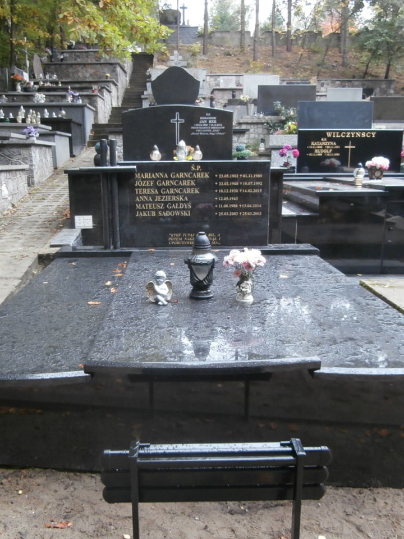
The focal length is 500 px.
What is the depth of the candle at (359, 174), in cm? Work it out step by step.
Edges: (361, 163), (355, 186)
Real size ≈ 25.6 cm
Size in the image = √((361 − 355)² + (186 − 163)²) = 24 px
Distance from the camera = focal length × real size / size in the image = 500 × 25.6 / 24 = 533.3 cm
